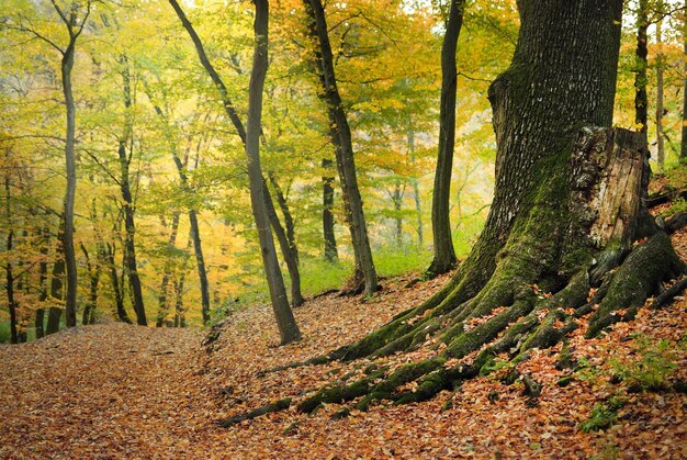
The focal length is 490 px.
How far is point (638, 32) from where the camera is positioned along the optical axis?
39.0 feet

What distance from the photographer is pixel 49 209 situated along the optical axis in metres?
18.7

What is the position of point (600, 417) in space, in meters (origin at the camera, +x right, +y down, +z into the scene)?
(2.04, 1.49, 3.93)

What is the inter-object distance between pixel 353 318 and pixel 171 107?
16.0 metres

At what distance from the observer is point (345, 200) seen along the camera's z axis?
14898 mm

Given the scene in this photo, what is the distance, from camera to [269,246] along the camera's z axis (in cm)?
1006

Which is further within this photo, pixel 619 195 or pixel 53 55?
pixel 53 55

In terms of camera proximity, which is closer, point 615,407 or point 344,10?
point 615,407

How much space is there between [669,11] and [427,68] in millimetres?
4982

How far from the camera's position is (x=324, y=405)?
638 centimetres

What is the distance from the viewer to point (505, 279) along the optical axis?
256 inches

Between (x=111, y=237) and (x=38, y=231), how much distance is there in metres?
2.70

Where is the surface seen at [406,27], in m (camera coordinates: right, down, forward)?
(1.52, -4.87, 11.94)

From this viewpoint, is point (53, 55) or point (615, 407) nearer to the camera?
point (615, 407)

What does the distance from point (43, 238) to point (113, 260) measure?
15.7 ft

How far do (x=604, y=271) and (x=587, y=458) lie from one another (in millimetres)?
2854

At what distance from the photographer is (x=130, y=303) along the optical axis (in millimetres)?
27078

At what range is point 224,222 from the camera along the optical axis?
28406mm

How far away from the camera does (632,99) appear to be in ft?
45.0

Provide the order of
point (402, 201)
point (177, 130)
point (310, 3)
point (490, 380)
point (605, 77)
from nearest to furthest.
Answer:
point (490, 380)
point (605, 77)
point (310, 3)
point (177, 130)
point (402, 201)

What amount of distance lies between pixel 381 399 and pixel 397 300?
4.91 metres

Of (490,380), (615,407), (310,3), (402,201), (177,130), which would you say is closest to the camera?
(615,407)

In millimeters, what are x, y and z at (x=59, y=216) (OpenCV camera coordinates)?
(-10629, -493, 18531)
